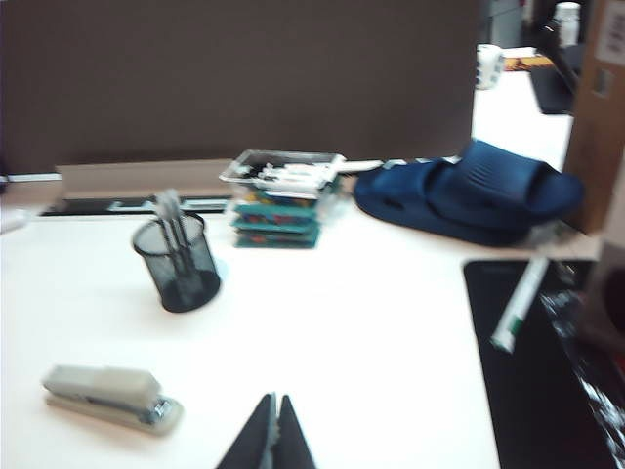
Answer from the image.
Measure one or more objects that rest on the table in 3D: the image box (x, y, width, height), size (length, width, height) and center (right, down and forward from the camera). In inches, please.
1. beige stapler: [43, 365, 140, 70]; [6.0, 1.2, 2.3]; [-8.3, 6.3, 17.9] in

